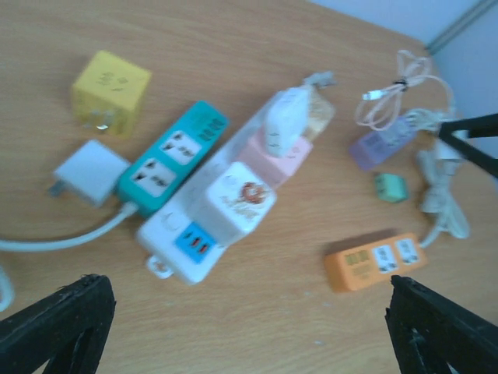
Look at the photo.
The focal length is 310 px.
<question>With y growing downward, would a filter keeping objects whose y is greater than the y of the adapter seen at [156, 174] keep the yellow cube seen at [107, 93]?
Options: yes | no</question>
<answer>no</answer>
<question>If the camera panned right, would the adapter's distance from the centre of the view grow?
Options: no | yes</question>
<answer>yes</answer>
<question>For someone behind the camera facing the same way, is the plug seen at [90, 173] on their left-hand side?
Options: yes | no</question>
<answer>yes</answer>
